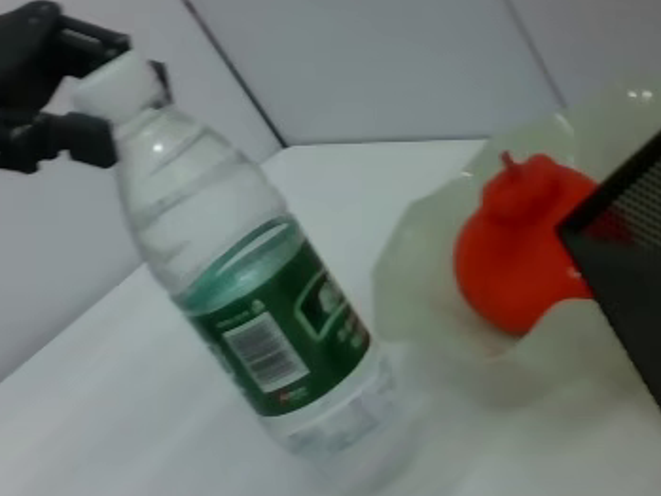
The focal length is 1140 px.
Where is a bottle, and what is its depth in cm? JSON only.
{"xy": [220, 241], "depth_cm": 47.2}
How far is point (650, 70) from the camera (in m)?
0.643
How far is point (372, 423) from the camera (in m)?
0.542
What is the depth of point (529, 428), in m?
0.506
